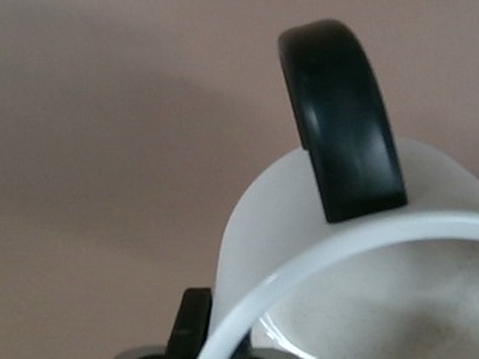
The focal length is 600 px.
Tell me the width of the black loop handle in the real world. I need it in cm. Leave out the unit.
Answer: 1.6
Actual length of the black loop handle, please. I need it in cm. Leave out the unit.
Answer: 3.9
